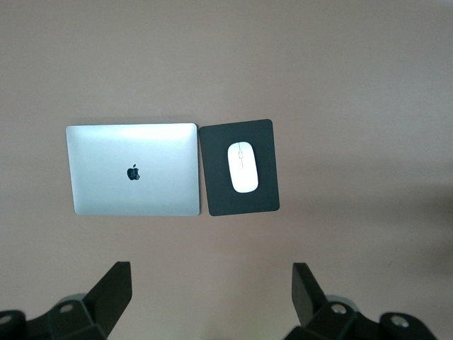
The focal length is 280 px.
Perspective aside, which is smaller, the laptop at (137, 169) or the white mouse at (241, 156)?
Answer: the white mouse
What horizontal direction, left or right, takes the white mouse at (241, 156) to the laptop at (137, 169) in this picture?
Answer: left
